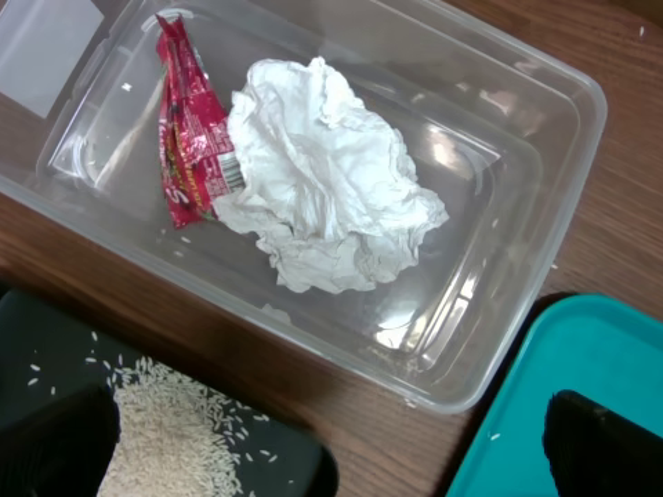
> Suppose a calibration error shifted a marker from the red wrapper to the white tissue. In which direction is the shift, right or left?
(1) right
(2) left
1
> Which half of the photo should I crop off to remove the red wrapper, right or left?
(1) right
(2) left
2
